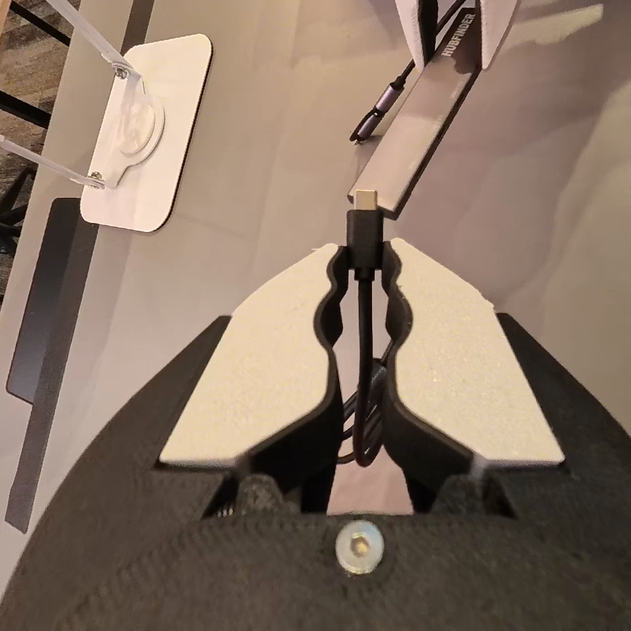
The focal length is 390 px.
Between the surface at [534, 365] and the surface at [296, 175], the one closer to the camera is the surface at [534, 365].
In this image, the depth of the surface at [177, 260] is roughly 40.6 cm.
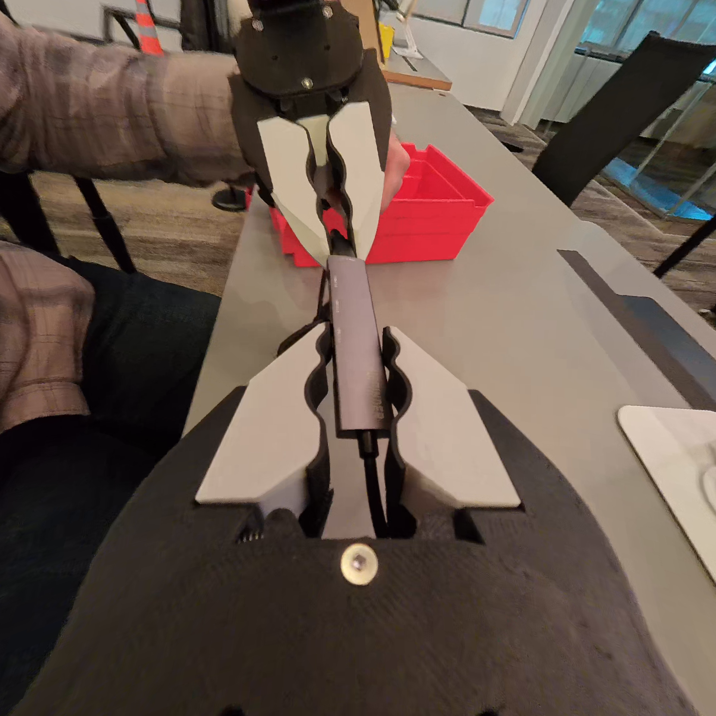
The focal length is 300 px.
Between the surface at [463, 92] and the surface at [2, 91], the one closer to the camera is the surface at [2, 91].
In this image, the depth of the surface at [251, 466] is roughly 6.9 cm.
